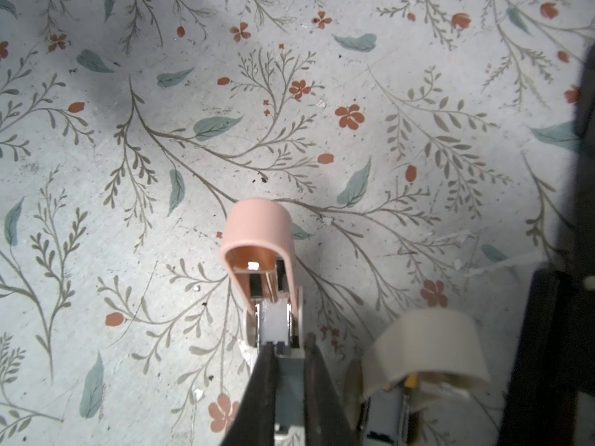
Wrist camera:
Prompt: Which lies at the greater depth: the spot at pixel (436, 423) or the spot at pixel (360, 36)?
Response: The spot at pixel (360, 36)

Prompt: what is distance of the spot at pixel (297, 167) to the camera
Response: Approximately 14.9 centimeters

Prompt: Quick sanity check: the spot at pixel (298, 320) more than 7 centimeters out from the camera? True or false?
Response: True

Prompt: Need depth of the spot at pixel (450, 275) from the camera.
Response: Approximately 13.6 centimeters

